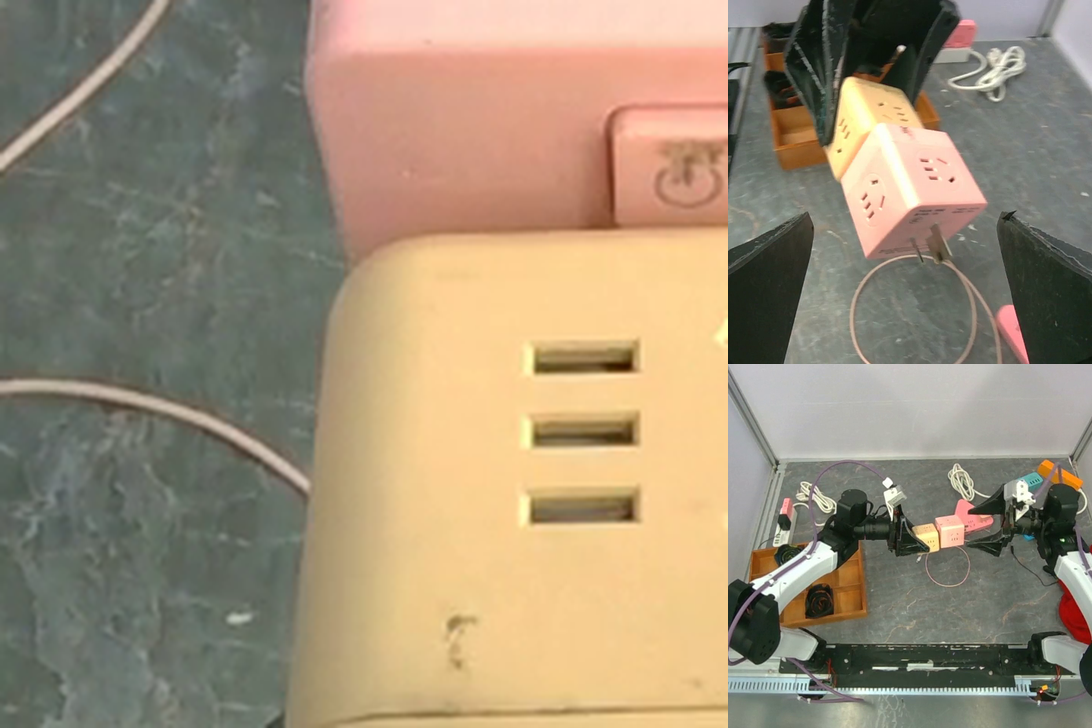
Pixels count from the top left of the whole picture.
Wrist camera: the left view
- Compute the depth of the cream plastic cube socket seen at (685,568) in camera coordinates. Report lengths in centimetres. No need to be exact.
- 11cm
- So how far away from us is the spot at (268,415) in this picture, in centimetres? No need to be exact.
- 40cm
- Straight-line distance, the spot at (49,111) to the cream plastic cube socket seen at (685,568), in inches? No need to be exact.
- 13in
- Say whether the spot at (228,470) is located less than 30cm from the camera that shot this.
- no
